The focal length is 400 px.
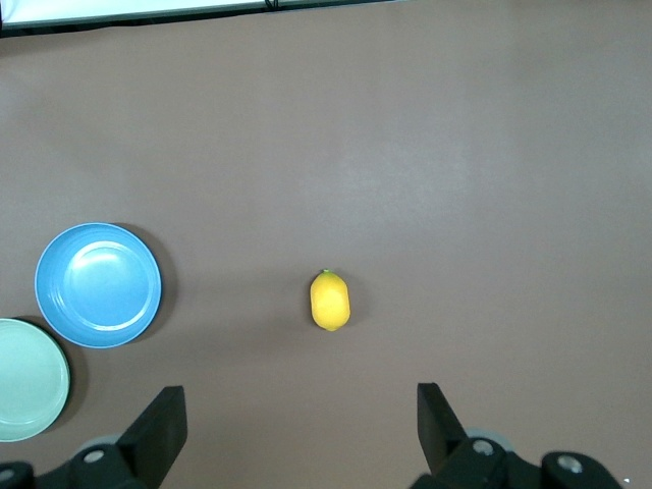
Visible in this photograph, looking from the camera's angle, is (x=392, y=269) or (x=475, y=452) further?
(x=392, y=269)

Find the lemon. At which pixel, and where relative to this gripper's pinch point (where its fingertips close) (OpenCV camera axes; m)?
(330, 301), offset (0.014, 0.019, 0.401)

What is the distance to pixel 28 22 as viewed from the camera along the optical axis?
0.596 metres

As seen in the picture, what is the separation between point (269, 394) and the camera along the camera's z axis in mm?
639

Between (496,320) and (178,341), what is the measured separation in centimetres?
51.3

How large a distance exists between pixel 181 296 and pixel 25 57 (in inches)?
17.70

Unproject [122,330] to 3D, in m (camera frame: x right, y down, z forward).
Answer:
(-0.326, 0.134, 0.621)

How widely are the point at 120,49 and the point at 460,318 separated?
27.03 inches

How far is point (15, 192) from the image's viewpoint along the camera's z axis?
2.058 ft

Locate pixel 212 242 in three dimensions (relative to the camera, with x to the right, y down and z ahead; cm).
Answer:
(-18.5, -0.5, 62.8)

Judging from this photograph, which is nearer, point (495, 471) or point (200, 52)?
point (495, 471)

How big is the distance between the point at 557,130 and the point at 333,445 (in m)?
0.617

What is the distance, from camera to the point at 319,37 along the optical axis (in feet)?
2.001

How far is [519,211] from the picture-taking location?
0.619 metres

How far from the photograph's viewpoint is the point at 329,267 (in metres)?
0.628

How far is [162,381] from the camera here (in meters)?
0.640

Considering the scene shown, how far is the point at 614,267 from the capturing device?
2.038ft
